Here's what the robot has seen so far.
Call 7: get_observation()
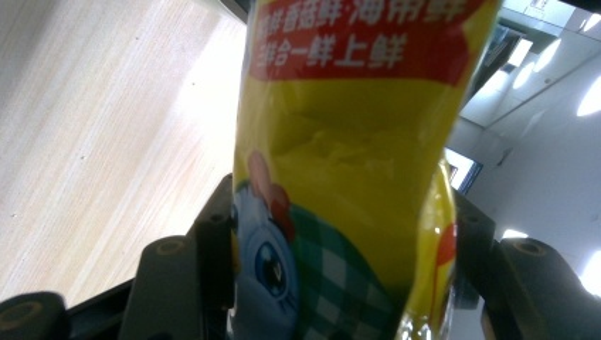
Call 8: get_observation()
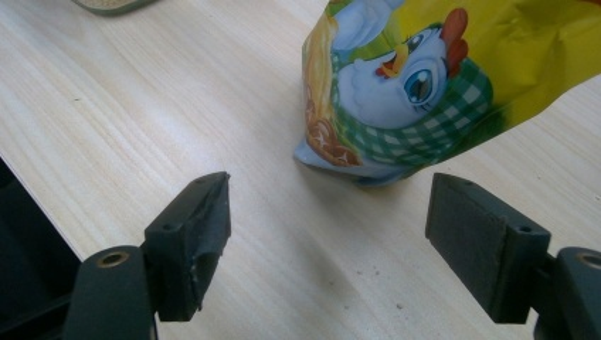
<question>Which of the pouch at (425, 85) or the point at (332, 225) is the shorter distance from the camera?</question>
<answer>The pouch at (425, 85).</answer>
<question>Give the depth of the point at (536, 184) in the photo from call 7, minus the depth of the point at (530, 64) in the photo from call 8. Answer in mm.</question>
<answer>2774 mm.</answer>
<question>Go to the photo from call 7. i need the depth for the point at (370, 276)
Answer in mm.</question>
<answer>Approximately 55 mm.</answer>
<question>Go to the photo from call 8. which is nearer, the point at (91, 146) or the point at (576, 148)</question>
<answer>The point at (91, 146).</answer>
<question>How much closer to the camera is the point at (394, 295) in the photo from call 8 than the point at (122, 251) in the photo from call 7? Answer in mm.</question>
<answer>140 mm.</answer>
